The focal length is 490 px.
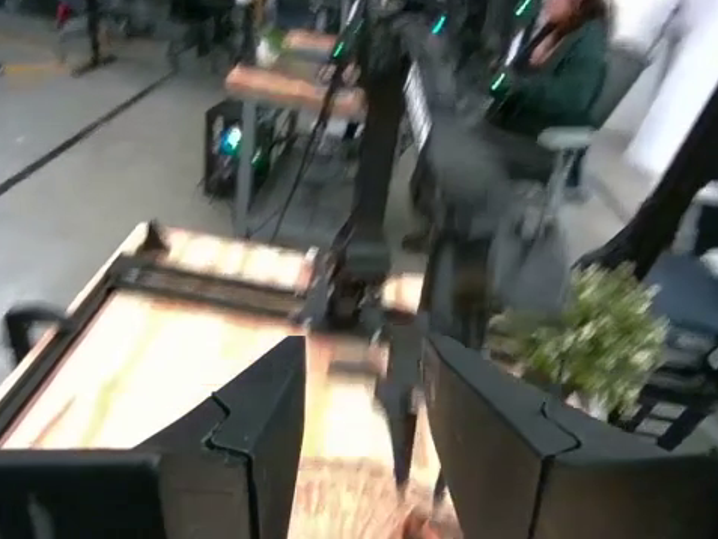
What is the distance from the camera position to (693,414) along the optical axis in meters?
0.821

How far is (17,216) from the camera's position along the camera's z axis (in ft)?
7.511

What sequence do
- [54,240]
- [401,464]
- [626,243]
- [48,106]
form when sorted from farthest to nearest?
[48,106] → [54,240] → [626,243] → [401,464]

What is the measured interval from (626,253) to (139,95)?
4.265 meters

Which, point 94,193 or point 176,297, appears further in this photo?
point 94,193

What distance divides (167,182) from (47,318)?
2382mm

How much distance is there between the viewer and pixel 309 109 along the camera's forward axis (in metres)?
1.845

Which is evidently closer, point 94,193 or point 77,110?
point 94,193

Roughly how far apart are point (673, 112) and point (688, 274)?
9.799 feet

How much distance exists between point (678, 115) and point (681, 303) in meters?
3.121

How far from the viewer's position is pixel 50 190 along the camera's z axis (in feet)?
8.323

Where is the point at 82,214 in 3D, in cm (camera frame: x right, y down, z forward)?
(-142.8, -28.3, 240.3)

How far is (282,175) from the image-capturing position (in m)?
2.745

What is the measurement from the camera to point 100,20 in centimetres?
460.6

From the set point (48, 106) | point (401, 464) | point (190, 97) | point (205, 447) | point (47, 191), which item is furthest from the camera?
point (190, 97)

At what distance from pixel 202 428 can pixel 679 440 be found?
3.307 ft

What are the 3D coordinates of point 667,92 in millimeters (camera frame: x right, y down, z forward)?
(2453, -1412, 4055)

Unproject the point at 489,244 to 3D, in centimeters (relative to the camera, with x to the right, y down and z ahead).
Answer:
(8.6, -1.6, 33.3)

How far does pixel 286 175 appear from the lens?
2.752 m

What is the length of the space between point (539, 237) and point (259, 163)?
224.3cm

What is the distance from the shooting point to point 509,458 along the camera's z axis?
69 mm

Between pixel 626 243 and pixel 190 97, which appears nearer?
pixel 626 243

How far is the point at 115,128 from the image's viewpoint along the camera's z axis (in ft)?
10.876
